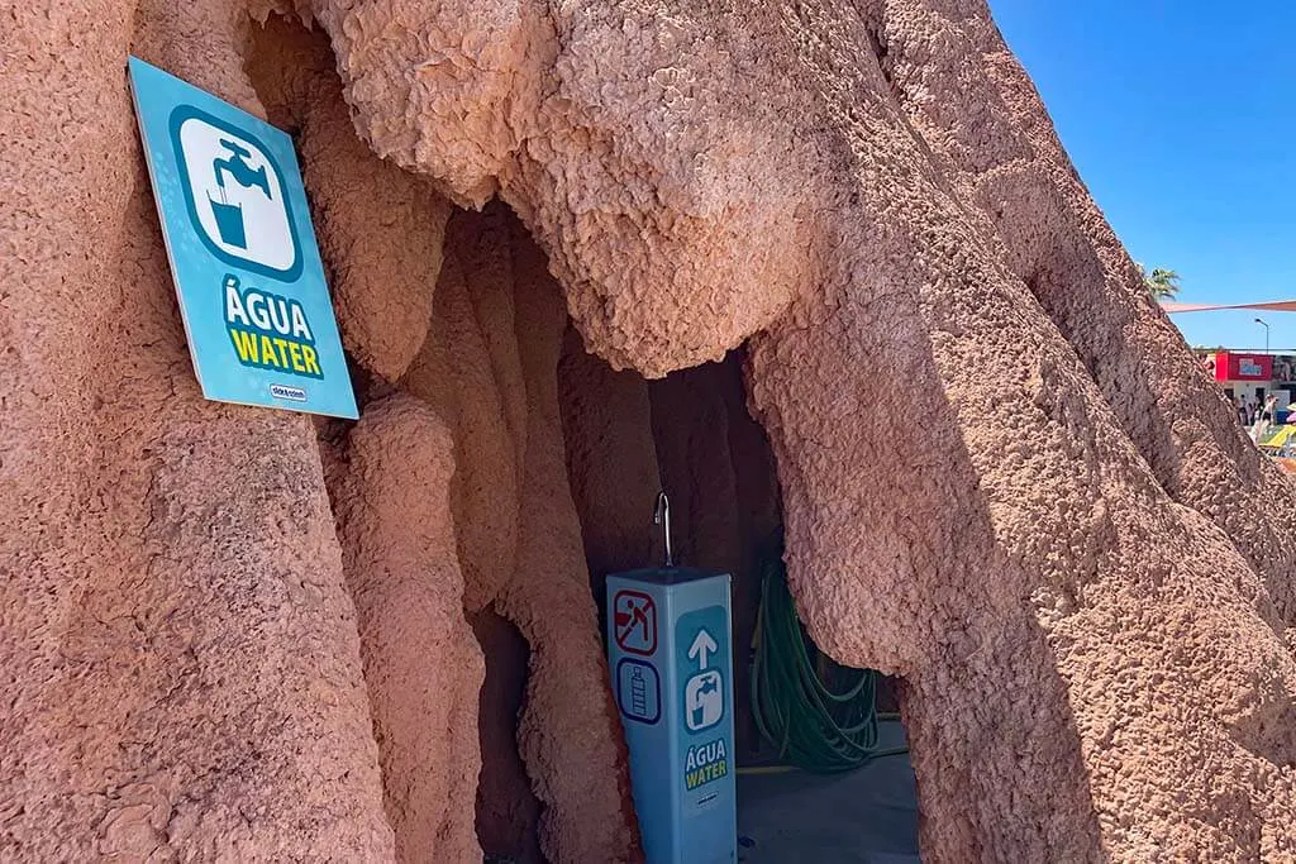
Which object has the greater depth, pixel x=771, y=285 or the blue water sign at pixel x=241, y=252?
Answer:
pixel x=771, y=285
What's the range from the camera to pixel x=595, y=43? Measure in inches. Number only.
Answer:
112.2
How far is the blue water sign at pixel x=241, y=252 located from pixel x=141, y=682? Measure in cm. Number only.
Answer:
76.8
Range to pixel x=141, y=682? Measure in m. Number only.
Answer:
2.434
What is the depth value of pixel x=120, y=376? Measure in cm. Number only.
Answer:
256.9
